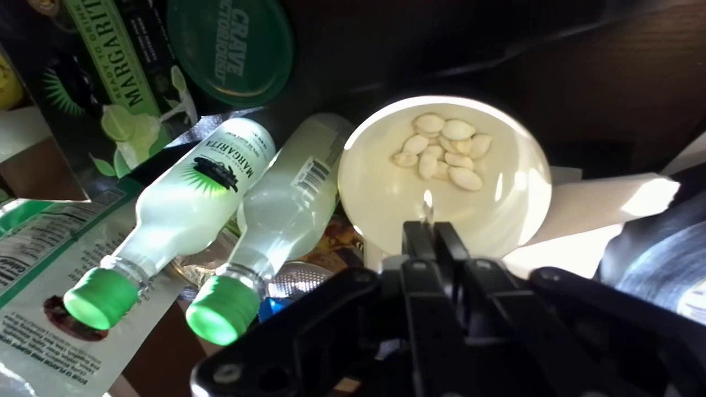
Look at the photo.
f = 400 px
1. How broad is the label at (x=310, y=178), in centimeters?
1.5 cm.
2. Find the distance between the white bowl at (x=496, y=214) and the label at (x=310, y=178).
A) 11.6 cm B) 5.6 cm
A
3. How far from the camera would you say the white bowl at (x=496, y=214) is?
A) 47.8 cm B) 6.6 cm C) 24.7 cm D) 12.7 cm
C
